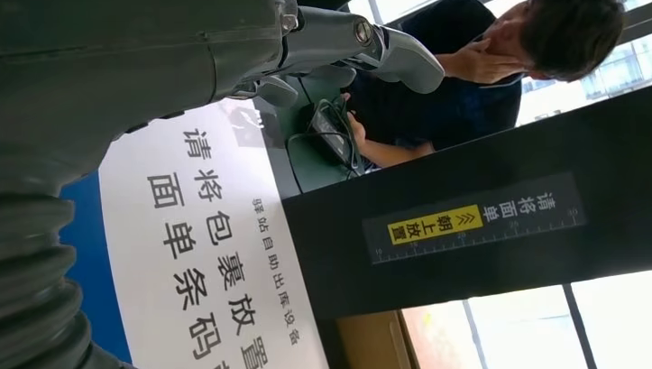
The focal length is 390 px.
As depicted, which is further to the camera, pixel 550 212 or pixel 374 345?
pixel 374 345

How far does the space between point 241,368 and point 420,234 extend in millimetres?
201

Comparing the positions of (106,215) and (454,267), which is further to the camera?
(454,267)

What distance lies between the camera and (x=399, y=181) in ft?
1.27

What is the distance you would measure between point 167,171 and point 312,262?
0.632 feet

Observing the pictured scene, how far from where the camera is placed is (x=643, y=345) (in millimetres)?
2367

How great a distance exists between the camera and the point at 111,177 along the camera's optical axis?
0.900 ft

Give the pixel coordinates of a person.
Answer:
[498,56]

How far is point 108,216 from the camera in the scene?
26.4 centimetres

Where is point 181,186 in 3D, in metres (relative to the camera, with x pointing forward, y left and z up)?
(0.330, 0.121, -0.001)

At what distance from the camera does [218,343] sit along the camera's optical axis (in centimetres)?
31.6

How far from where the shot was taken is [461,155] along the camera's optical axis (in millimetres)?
357

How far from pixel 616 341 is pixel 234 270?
3.00 m

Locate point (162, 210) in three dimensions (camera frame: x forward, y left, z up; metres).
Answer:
(0.306, 0.126, -0.020)

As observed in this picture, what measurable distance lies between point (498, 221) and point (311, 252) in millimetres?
200

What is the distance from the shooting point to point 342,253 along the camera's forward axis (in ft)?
1.39

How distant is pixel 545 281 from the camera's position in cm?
33.8

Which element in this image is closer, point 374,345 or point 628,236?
point 628,236
